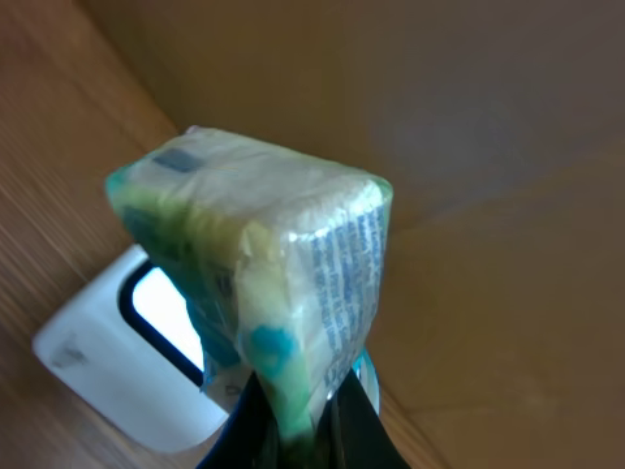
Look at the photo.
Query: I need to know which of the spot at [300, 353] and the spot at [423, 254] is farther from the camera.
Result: the spot at [423, 254]
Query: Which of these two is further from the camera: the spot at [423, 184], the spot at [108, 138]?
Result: the spot at [108, 138]
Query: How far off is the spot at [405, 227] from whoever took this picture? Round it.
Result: approx. 27 cm
